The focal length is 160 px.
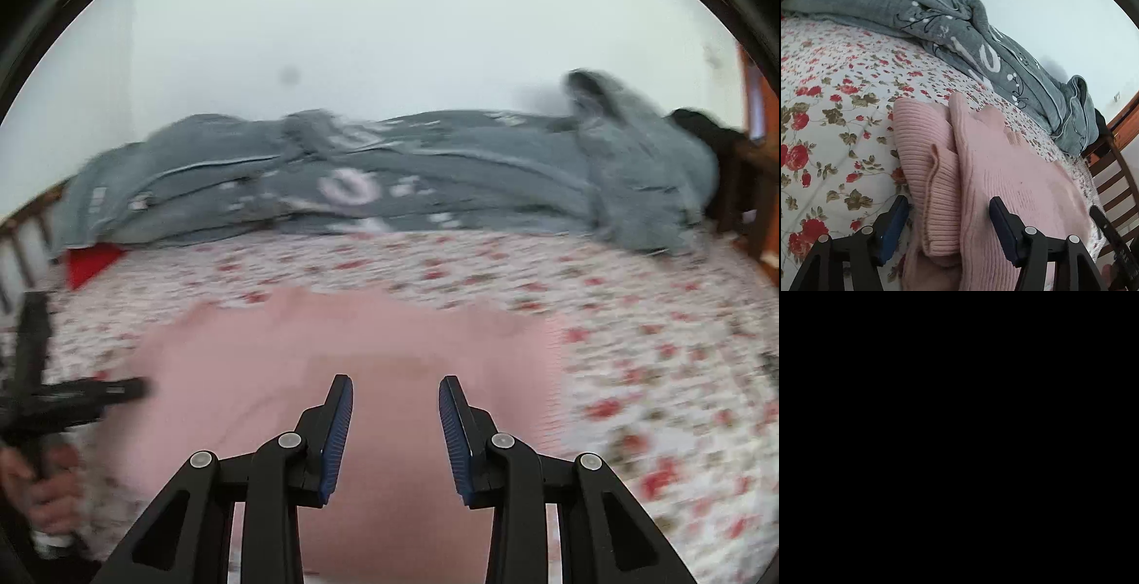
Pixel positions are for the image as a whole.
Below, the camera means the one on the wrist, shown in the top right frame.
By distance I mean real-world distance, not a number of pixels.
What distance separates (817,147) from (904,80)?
0.174 meters

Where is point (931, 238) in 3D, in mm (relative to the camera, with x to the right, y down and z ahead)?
(-16, 55, 83)

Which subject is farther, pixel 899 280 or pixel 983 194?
pixel 983 194

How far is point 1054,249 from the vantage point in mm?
59

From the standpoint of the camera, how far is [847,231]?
0.228 feet

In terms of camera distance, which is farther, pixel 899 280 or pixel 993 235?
pixel 993 235

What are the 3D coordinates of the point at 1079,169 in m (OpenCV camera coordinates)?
(0.664, 0.118, 0.698)

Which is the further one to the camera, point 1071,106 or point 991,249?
point 1071,106

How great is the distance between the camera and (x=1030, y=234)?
0.222 ft

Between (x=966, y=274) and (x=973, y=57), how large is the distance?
1.502 ft

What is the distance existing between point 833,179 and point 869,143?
4.6 centimetres

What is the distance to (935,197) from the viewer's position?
0.097m

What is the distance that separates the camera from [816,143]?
8.6cm

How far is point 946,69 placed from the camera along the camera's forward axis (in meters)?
0.370

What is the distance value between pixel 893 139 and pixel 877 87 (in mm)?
87

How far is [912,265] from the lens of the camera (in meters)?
0.077

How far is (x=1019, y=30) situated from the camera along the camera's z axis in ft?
2.007
